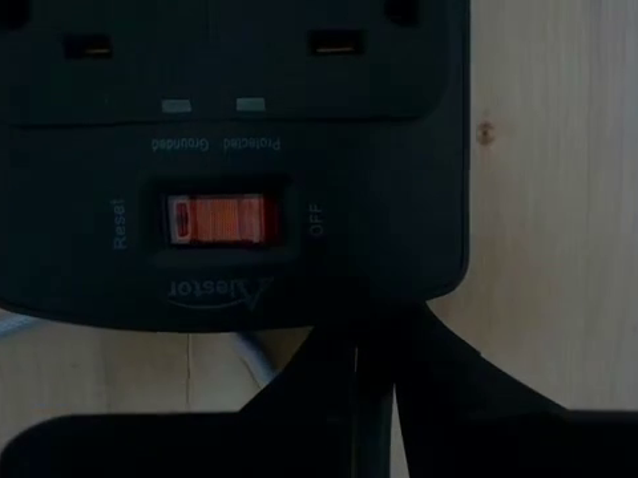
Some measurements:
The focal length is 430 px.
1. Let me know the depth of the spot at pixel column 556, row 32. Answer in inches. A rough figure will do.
4 in
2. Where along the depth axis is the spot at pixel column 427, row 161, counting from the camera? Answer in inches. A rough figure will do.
3 in
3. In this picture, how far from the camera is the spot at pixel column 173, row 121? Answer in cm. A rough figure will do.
7 cm
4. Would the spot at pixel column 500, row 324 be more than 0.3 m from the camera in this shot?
no
